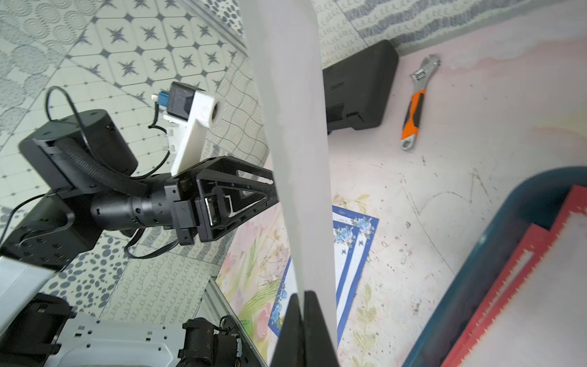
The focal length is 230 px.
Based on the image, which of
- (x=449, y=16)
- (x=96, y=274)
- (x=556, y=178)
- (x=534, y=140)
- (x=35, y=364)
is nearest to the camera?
(x=556, y=178)

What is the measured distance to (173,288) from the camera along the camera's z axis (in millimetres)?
776

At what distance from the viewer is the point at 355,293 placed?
40.6 cm

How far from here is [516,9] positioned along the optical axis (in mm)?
381

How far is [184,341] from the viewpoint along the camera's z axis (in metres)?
0.501

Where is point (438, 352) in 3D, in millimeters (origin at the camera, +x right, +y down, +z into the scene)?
(161, 173, 263)

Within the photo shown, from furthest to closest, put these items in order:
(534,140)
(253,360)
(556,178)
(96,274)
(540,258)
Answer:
(96,274), (253,360), (534,140), (540,258), (556,178)

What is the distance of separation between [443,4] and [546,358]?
0.523m

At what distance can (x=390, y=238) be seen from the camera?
1.295ft

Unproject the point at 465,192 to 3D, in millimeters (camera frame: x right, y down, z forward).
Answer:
(250, 12, 334)

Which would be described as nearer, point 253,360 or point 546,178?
point 546,178

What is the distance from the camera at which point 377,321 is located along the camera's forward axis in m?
0.363

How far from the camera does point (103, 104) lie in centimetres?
63.0

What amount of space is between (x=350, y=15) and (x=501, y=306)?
57.7 centimetres

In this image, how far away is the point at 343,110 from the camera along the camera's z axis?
0.516 meters

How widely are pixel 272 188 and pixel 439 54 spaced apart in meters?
0.456

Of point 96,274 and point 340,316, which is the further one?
point 96,274

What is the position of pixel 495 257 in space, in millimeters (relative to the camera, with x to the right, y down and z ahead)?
(217, 74, 249)

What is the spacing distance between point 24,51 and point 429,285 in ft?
3.066

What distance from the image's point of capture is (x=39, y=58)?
556 mm

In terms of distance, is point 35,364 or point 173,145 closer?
point 173,145

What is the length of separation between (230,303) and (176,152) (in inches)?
21.89

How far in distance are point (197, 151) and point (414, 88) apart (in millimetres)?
442
